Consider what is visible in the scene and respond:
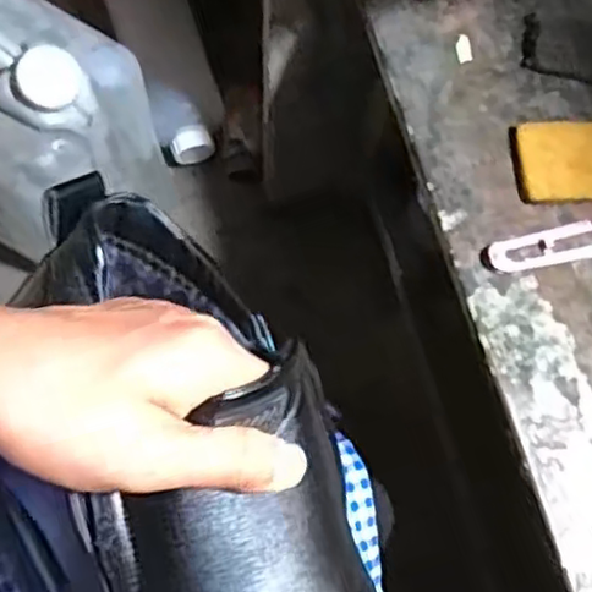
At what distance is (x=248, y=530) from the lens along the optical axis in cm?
27.0

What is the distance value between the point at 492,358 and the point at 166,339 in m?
0.27

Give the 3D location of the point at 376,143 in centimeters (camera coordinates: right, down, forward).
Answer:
(8.2, -15.7, 83.1)

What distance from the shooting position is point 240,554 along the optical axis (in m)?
0.27

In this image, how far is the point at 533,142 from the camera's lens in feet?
1.61

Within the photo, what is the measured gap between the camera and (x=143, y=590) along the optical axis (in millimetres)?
263

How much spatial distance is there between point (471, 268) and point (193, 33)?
1.848 ft

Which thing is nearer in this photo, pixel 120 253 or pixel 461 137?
pixel 120 253

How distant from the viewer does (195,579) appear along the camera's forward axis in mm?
263

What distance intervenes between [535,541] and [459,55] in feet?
1.31

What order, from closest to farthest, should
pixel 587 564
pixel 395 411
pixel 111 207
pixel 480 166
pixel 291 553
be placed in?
pixel 291 553 → pixel 111 207 → pixel 587 564 → pixel 480 166 → pixel 395 411

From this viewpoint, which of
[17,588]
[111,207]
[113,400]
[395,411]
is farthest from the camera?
[395,411]

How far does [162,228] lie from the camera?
0.32 m

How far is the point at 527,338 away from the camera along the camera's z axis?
0.47 metres

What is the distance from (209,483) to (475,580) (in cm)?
53.2

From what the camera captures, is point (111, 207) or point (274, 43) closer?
point (111, 207)

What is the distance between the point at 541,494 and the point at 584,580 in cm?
4.7

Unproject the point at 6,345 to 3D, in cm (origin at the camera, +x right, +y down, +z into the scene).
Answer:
(-8.3, 1.4, 23.5)

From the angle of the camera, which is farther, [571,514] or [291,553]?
[571,514]

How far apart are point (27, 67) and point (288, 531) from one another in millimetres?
422

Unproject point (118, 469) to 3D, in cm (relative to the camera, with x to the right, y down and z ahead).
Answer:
(-5.1, 5.0, 23.7)

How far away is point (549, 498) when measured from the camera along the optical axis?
450 mm

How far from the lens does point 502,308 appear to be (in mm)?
474
